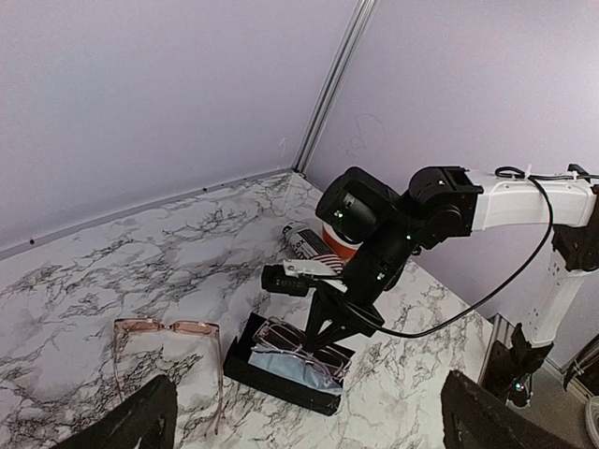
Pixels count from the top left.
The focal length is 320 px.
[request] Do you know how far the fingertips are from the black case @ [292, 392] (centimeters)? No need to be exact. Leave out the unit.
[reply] 33
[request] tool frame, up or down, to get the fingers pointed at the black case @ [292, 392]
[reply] down
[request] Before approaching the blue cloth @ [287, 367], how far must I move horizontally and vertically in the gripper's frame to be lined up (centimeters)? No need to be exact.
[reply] 3 left, 25 down
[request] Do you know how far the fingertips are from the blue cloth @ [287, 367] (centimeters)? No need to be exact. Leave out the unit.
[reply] 34
